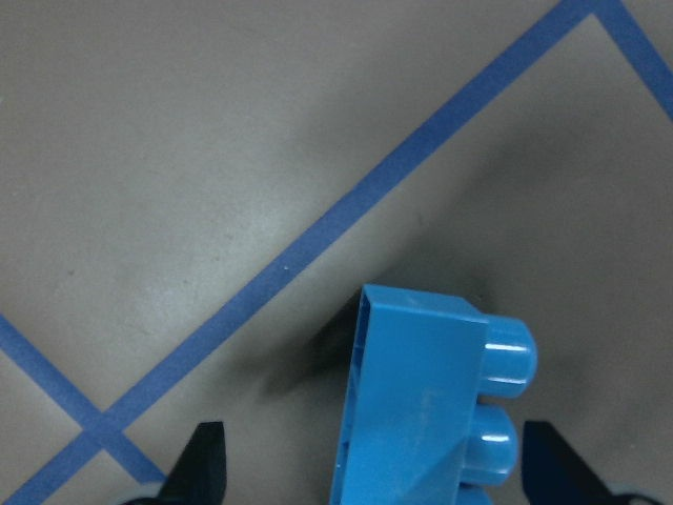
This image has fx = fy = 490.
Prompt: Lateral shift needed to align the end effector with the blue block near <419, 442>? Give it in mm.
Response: 13 millimetres to the right.

